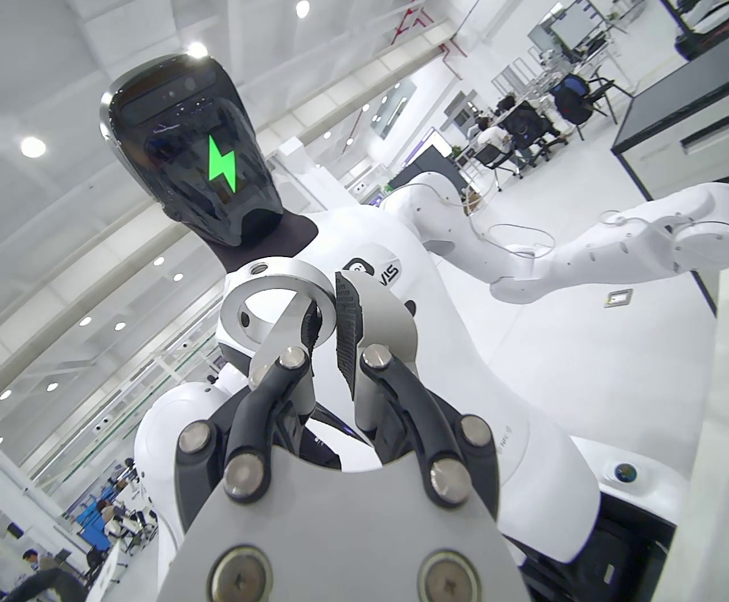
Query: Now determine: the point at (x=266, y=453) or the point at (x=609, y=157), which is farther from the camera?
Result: point at (x=609, y=157)
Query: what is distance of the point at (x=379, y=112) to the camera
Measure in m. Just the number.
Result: 5.79
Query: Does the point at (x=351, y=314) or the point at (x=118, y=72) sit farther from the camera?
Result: point at (x=118, y=72)
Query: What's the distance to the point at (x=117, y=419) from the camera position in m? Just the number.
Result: 4.92
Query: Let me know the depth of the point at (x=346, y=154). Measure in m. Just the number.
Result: 6.03
